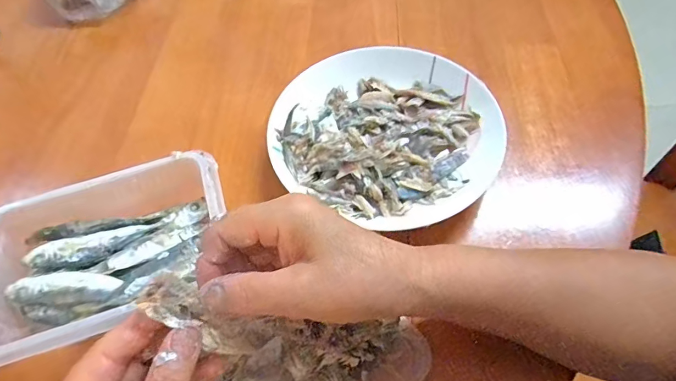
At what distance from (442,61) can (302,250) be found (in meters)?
0.270

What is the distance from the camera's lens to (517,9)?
48.7 centimetres

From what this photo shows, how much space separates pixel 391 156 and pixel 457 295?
16.2 cm

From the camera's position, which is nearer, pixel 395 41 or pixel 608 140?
pixel 608 140

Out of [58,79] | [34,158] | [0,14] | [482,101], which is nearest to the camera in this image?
[482,101]

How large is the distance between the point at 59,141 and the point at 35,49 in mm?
174

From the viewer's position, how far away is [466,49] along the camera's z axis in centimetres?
45.6

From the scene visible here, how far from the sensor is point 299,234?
0.718 ft

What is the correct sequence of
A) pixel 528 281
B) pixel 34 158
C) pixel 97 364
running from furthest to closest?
pixel 34 158 → pixel 528 281 → pixel 97 364

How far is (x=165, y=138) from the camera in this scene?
41.6cm

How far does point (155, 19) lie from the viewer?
20.80 inches

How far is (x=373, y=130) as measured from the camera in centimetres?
37.6

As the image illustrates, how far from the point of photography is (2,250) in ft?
1.040

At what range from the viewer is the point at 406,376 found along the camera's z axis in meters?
0.285

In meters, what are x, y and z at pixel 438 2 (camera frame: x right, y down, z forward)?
(0.122, -0.228, 0.501)

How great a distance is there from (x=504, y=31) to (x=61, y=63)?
526 mm

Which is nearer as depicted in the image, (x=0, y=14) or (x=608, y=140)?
(x=608, y=140)

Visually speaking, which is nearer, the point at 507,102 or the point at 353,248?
the point at 353,248

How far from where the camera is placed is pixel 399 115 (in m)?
0.396

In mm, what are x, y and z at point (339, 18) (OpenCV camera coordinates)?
(2, -206, 496)

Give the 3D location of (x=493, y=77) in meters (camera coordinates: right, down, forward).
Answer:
(0.161, -0.118, 0.430)

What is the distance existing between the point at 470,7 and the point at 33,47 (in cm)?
54.2

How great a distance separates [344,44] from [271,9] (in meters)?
0.114
